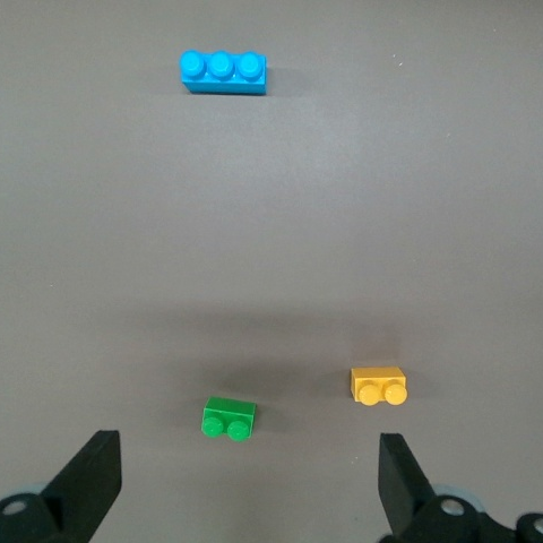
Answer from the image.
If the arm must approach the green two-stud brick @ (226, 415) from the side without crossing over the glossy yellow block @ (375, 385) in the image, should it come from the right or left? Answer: left
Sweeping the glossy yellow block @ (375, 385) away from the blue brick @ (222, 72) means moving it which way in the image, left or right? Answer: right
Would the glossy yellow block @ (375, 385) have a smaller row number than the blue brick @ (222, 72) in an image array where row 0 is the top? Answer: no
